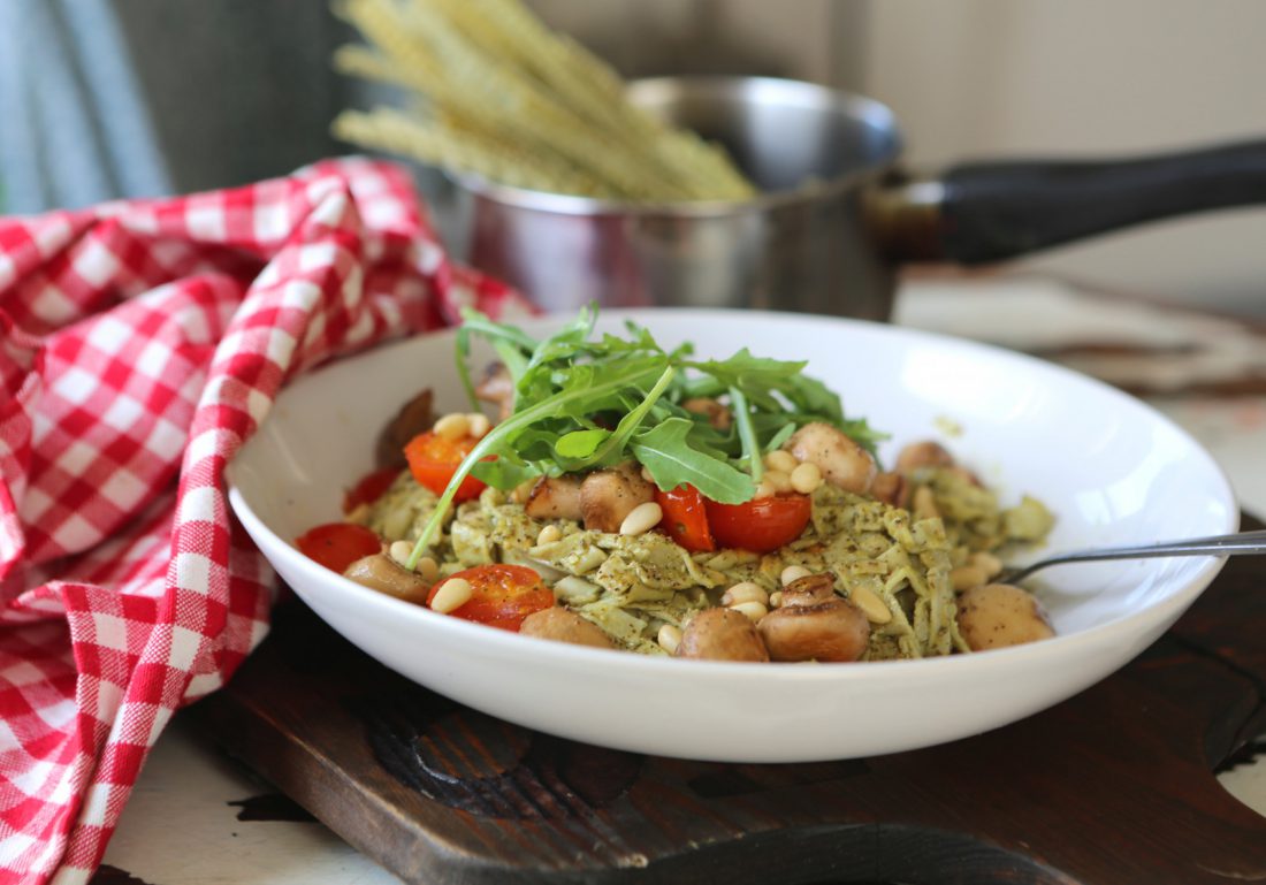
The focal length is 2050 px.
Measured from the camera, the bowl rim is 16.6 inches away.
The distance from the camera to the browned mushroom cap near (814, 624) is 17.9 inches.
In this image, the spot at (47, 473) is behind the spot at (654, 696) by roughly 3.9 inches.
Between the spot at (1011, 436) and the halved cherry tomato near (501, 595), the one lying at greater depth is the spot at (1011, 436).
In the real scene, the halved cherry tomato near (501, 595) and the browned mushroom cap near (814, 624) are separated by 3.1 inches, point to point.
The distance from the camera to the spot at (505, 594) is 19.1 inches.
